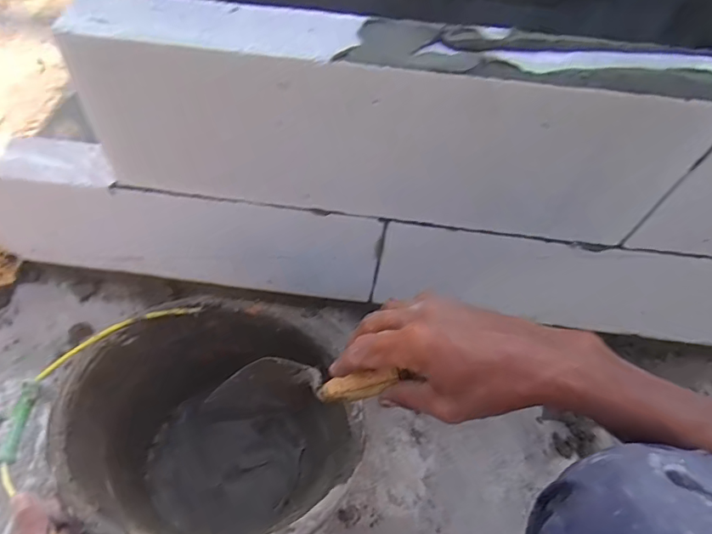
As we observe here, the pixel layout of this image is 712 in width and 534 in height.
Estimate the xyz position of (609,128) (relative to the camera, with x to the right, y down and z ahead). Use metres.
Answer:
(0.225, -0.122, 0.468)

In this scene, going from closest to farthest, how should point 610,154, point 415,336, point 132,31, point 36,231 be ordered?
point 415,336 → point 132,31 → point 610,154 → point 36,231

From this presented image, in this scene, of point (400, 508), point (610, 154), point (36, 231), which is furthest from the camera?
point (36, 231)

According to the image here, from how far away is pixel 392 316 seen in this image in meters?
0.366

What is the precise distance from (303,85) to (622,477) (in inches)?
14.76

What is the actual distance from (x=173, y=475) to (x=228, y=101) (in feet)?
1.473

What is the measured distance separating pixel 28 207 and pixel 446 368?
25.74 inches

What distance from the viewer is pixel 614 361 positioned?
0.309 m

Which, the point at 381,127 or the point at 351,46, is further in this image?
the point at 381,127

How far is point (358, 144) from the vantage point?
0.511 m

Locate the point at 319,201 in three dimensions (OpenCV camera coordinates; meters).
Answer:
(-0.045, -0.076, 0.574)

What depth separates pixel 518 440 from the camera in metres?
0.679

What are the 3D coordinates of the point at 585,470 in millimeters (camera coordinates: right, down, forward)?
(130, 116, 284)

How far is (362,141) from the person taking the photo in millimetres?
507

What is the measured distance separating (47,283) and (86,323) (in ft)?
0.347

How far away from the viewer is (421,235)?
68.5 cm

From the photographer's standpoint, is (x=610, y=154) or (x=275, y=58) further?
(x=610, y=154)

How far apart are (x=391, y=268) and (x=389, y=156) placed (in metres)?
0.228

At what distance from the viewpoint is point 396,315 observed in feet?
1.194

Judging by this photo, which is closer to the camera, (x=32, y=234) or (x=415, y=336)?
(x=415, y=336)

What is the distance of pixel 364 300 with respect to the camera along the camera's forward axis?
750mm

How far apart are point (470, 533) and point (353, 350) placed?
394 mm

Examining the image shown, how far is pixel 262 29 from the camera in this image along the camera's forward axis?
0.447 m
